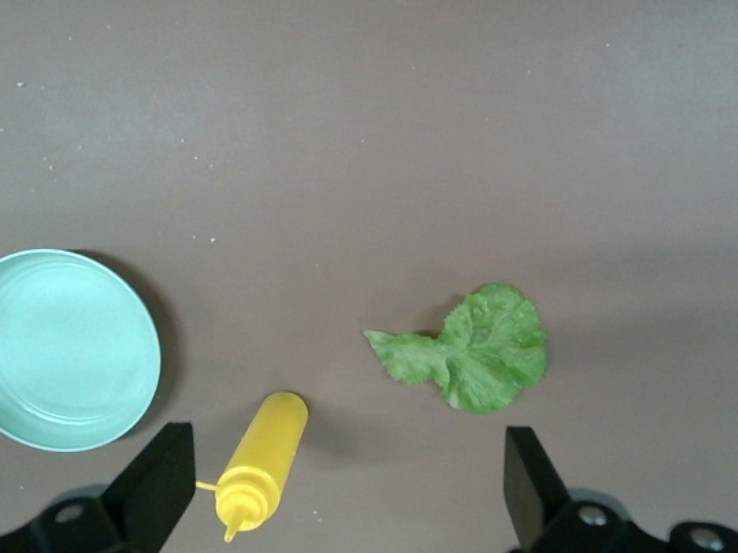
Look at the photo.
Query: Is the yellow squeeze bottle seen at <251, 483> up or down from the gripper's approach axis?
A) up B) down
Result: B
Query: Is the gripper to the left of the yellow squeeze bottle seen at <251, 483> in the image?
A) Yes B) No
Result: B
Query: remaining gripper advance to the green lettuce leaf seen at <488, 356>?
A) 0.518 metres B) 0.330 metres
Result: B
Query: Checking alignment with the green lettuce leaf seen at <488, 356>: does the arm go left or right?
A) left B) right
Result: B
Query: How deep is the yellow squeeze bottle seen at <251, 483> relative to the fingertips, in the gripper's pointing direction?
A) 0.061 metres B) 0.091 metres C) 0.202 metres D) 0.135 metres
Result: C
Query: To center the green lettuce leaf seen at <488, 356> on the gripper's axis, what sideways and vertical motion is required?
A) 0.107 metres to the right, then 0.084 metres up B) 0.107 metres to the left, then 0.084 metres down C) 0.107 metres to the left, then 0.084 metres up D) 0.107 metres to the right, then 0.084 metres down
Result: D
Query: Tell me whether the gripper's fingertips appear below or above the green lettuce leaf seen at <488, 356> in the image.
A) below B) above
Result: A
